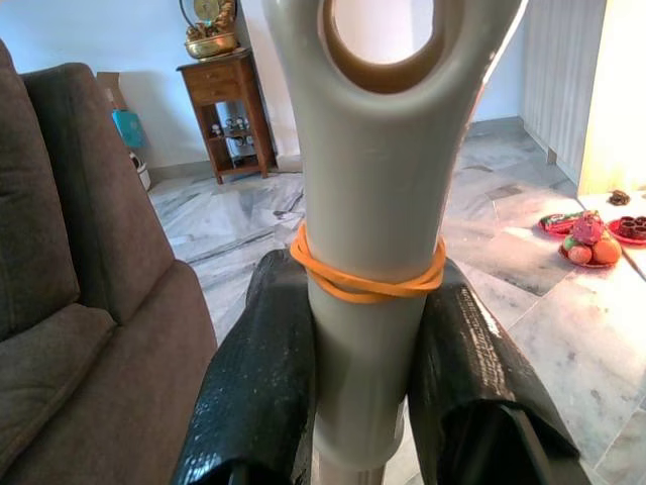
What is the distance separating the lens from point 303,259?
0.065 meters

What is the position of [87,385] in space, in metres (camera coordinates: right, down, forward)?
(-0.340, 0.203, 0.580)

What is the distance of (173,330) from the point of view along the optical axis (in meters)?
0.799

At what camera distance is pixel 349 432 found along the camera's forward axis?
85 millimetres

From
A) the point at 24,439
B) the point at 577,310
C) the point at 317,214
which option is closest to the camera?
the point at 317,214

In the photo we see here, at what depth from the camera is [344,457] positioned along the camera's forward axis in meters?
0.092

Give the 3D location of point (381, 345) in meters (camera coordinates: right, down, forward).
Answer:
(0.009, 0.017, 0.068)

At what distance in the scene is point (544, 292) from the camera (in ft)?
4.176

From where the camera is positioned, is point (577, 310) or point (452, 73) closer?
point (452, 73)

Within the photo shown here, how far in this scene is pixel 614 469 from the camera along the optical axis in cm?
82.5

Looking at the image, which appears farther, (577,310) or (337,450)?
(577,310)

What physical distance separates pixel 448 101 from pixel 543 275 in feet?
4.775

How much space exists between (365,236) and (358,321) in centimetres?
1.5

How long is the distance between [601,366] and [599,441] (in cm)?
21.5

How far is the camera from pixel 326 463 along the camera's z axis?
0.096 metres

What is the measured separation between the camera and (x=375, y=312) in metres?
0.064

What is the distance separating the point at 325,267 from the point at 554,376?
3.819ft

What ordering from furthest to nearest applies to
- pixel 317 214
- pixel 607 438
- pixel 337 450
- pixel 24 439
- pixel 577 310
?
pixel 577 310
pixel 607 438
pixel 24 439
pixel 337 450
pixel 317 214

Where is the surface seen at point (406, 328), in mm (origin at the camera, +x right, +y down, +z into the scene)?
(13, 14, 68)

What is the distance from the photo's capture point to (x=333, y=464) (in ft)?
0.311

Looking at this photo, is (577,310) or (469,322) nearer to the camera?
(469,322)

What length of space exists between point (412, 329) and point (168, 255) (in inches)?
33.09
